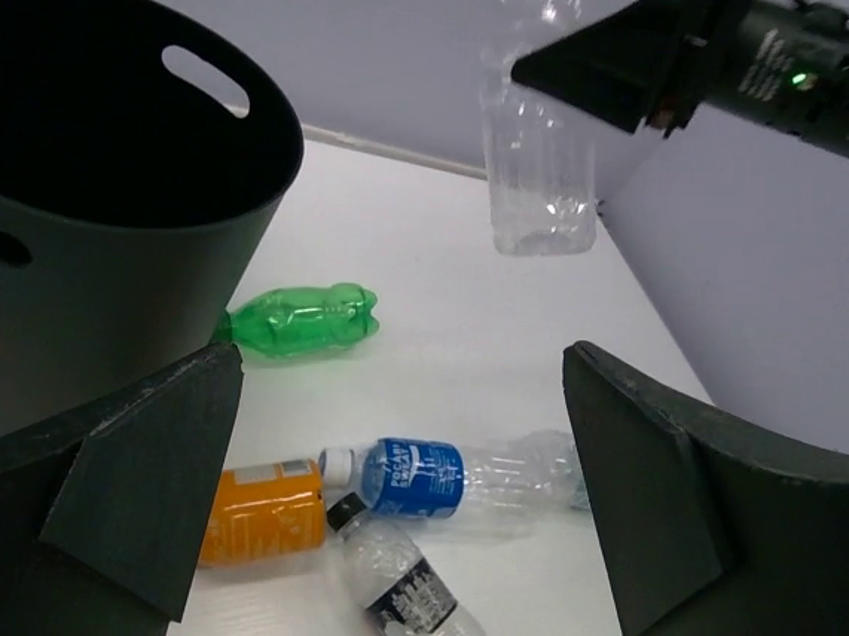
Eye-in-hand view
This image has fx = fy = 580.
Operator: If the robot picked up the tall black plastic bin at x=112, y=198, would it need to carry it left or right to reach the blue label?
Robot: right
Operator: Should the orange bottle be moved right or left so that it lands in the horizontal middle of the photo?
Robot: right
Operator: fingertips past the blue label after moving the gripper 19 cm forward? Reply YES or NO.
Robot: YES.
